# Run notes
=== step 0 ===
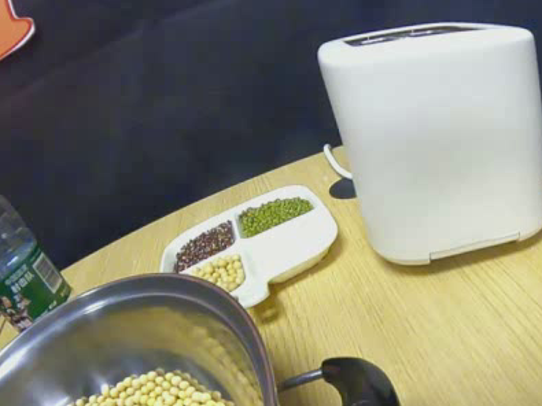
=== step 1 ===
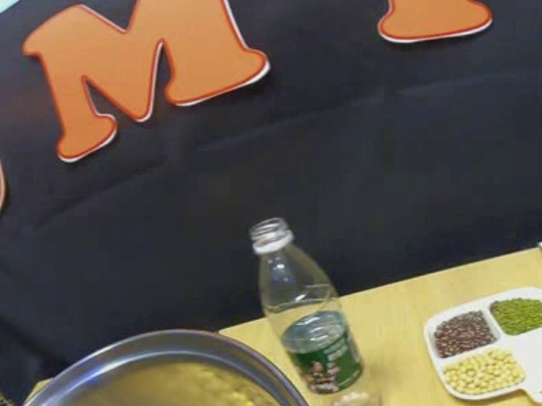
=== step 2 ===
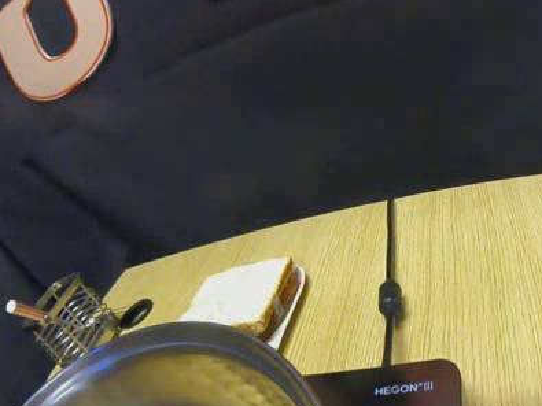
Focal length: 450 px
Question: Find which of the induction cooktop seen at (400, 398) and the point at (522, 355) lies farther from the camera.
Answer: The point at (522, 355), I'd say.

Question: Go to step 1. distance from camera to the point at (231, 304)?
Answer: Roughly 0.695 meters from the viewpoint.

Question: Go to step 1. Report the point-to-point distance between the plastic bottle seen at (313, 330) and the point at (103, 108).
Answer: The distance is about 0.495 meters.

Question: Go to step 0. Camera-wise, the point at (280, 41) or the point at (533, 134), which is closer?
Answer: the point at (533, 134)

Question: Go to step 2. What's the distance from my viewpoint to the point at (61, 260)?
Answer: Depth: 0.655 meters.

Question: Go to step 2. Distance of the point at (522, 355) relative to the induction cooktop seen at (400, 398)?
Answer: roughly 0.104 meters

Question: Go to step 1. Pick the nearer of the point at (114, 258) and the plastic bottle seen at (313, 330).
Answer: It looks like the plastic bottle seen at (313, 330) is nearer.

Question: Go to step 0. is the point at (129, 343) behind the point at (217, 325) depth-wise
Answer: yes

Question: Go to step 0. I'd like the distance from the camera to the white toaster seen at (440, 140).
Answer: That's 0.214 meters.

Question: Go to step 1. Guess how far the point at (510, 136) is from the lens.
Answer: Its depth is about 0.566 meters.

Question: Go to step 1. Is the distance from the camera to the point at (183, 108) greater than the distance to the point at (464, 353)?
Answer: yes

